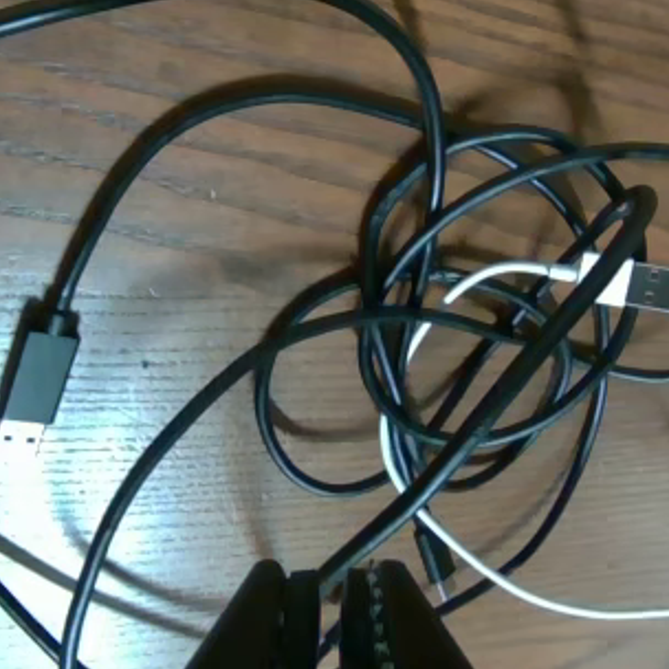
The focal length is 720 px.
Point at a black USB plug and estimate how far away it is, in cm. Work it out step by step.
Location: (45, 351)
Edges: (5, 376), (60, 394)
Apparent span = √((60 - 5)² + (394 - 376)²) = 58 px
Real span ≈ 1.4 cm
Depth = focal length × real span / apparent span = 720 × 1.4 / 58 = 17.4 cm
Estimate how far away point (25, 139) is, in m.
0.17
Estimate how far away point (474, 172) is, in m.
0.22
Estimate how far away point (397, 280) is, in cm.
21.3
